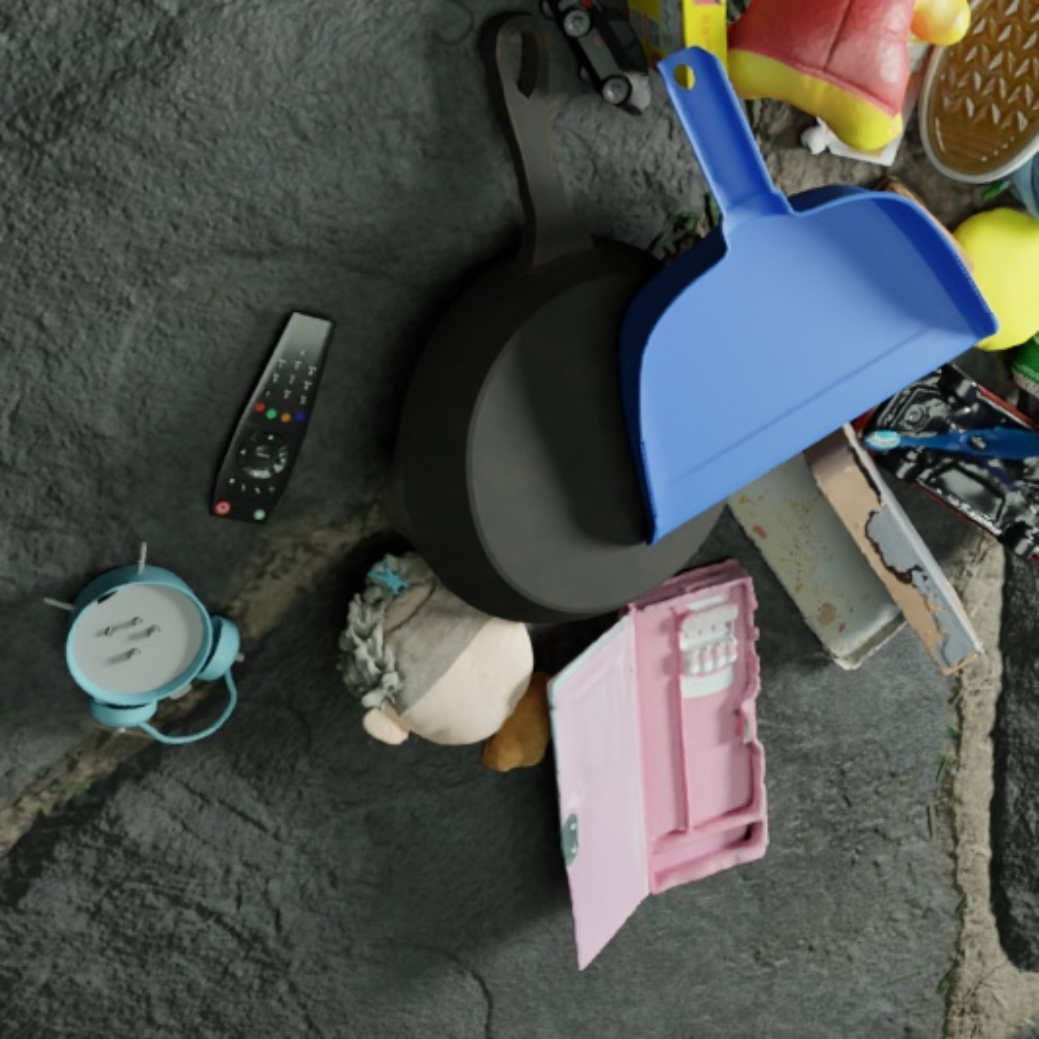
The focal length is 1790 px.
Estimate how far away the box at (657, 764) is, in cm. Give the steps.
Opposite edges: (734, 561), (583, 966)
Actual size ≈ 28.1 cm
Size in pixels = √((734 − 583)² + (966 − 561)²) = 432 px
Distance = focal length × actual size ÷ size in pixels = 1790 × 28.1 ÷ 432 = 116.4 cm
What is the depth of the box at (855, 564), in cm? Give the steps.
Opposite edges: (810, 448), (949, 674)
Actual size ≈ 17.2 cm
Size in pixels = √((949 − 810)² + (674 − 448)²) = 265 px
Distance = focal length × actual size ÷ size in pixels = 1790 × 17.2 ÷ 265 = 116.2 cm
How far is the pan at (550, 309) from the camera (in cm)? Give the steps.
Opposite edges: (488, 20), (631, 603)
Actual size ≈ 33.5 cm
Size in pixels = √((631 − 488)² + (603 − 20)²) = 600 px
Distance = focal length × actual size ÷ size in pixels = 1790 × 33.5 ÷ 600 = 99.9 cm
